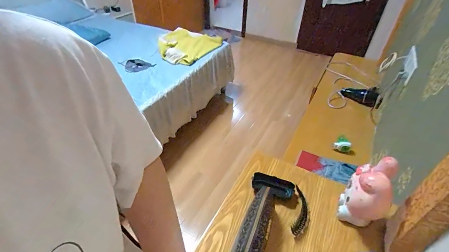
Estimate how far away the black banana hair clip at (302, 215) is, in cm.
58.9
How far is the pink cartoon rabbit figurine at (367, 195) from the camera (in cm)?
52.8
